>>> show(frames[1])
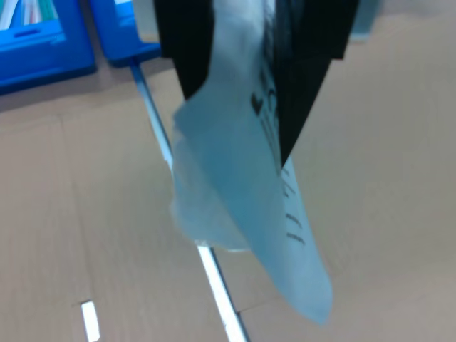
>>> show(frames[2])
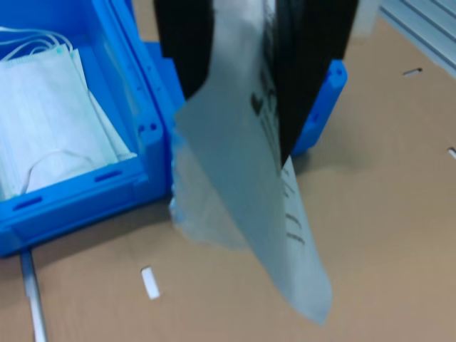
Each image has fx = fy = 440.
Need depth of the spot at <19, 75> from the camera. About 0.445 m.
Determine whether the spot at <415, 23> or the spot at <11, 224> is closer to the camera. The spot at <11, 224> is in front.
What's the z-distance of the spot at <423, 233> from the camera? I'd say 0.384 m.
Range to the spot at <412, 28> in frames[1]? Around 0.454 m.
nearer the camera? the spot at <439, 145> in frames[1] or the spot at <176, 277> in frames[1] The spot at <176, 277> in frames[1].
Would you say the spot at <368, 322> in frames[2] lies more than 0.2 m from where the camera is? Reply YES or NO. YES
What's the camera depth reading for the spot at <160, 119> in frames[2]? It's 0.319 m away.
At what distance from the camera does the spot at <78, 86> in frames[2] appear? Looks like 0.440 m.
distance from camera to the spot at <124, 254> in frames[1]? Estimated at 0.311 m.
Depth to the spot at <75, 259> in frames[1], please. Maybe 0.309 m.
